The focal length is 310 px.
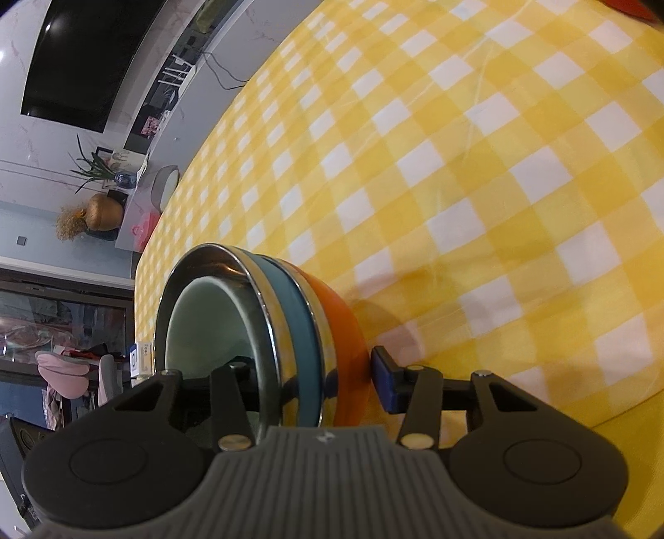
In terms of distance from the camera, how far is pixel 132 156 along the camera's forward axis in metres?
1.709

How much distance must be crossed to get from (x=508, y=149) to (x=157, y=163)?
79.70 inches

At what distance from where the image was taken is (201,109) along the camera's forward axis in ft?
4.732

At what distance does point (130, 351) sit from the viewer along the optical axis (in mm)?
627

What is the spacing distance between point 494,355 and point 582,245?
7.6cm

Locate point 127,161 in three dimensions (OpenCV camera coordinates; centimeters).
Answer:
(-138.6, -81.3, 172.0)

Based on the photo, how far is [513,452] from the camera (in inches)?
1.87

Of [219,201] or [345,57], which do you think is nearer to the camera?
[345,57]

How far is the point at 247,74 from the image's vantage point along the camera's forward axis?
1335mm

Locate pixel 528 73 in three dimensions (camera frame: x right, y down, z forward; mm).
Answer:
(134, -137, 139)

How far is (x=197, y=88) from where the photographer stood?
1.318 meters

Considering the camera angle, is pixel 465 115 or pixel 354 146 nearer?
pixel 465 115

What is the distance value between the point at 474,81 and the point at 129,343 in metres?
2.855

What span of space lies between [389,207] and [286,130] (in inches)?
7.35

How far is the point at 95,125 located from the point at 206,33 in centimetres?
88.1

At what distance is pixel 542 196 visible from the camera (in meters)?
0.137

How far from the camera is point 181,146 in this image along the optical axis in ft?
5.284

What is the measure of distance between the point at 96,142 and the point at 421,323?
2.302 metres

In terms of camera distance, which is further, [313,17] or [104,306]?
[104,306]

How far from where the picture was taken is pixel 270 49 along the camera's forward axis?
1240mm

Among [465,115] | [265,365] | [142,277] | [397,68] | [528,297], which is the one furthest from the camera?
[142,277]

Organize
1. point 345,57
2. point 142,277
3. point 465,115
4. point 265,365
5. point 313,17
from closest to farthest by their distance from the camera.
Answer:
point 265,365, point 465,115, point 345,57, point 313,17, point 142,277

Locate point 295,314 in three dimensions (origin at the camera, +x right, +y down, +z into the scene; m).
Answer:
(-0.012, 0.013, 0.116)
